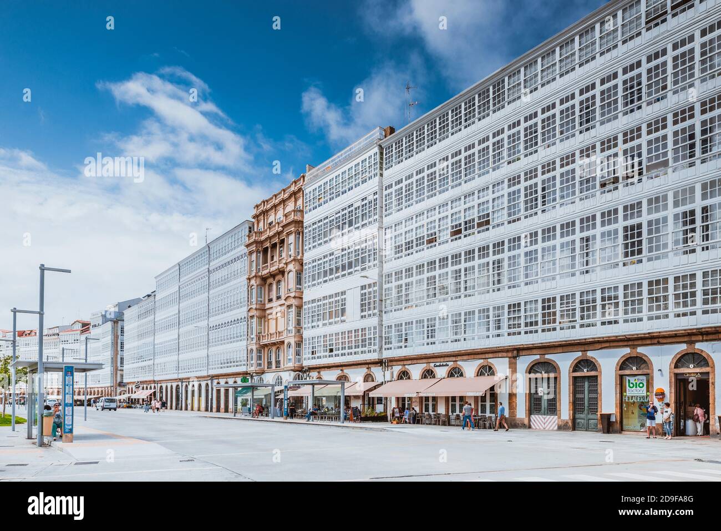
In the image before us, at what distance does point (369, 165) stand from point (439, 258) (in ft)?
41.7

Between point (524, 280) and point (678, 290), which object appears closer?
point (678, 290)

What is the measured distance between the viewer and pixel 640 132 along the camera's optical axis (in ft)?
119

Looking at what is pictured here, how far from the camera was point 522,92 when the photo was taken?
44.1m

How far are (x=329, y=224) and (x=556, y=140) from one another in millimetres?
27717

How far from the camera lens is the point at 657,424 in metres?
34.1

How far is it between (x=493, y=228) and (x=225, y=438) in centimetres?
2153

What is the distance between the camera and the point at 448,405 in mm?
48938

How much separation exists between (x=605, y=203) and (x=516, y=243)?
23.2 ft

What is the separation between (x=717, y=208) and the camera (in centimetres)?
3234

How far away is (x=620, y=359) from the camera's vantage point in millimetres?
36250

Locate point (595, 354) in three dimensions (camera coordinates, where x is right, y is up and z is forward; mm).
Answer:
(11917, -4502, 37625)

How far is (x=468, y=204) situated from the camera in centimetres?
4816

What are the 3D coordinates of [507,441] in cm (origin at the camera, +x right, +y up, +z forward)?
(599, -718, 3027)

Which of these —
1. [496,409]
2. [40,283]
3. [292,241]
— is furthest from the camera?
[292,241]

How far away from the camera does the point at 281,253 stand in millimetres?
75312

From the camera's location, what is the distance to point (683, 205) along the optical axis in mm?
33781

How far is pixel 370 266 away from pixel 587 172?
22.4 metres

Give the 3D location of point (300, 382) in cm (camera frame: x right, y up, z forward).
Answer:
(-448, -879, 5572)

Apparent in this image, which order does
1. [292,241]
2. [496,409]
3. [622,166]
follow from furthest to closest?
[292,241] > [496,409] > [622,166]

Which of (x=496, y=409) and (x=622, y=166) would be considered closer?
(x=622, y=166)

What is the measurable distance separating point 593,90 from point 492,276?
1245 centimetres
